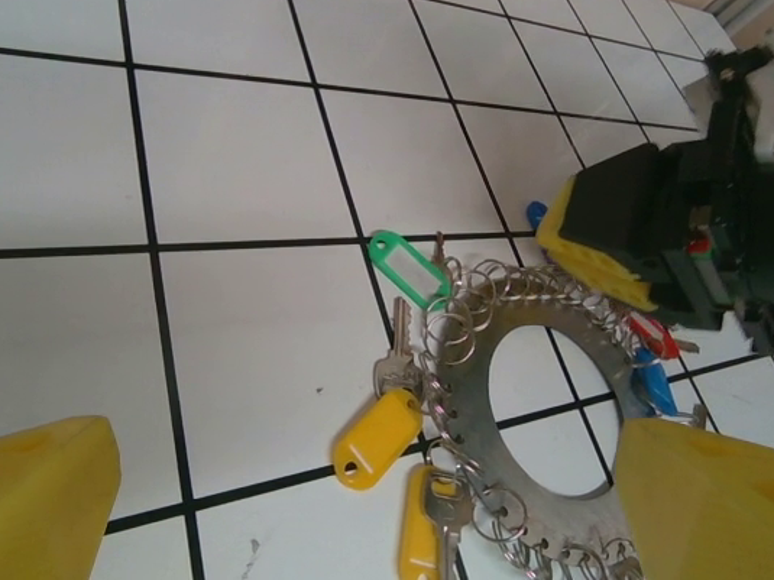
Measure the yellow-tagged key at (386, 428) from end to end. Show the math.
True size ≈ 4.8 cm
Endpoints: (340, 481), (414, 397)
Size in pixels = √((414 - 340)² + (481 - 397)²) = 112 px
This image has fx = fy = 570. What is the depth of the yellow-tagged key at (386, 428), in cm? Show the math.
Depth = focal length · true size / size in pixels = 570 · 4.8 / 112 = 24.4 cm
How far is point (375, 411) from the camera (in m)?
0.238
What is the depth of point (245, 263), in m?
0.251
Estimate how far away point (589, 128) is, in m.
0.435
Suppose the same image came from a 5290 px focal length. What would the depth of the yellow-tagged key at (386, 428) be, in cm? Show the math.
Depth = focal length · true size / size in pixels = 5290 · 4.8 / 112 = 226.7 cm
